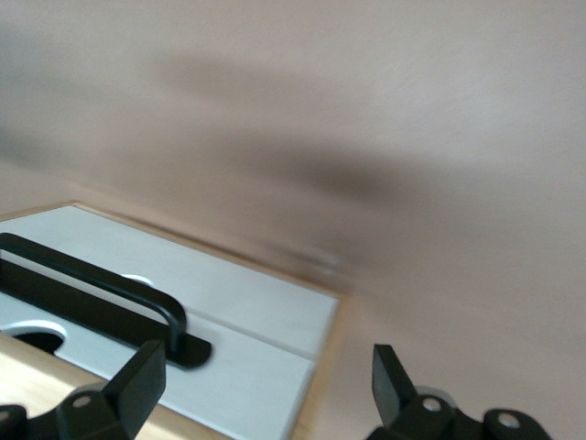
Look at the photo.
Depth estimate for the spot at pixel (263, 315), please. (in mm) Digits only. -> 277
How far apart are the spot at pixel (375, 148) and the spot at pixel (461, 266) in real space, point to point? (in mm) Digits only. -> 131
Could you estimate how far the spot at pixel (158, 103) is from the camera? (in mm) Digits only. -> 355
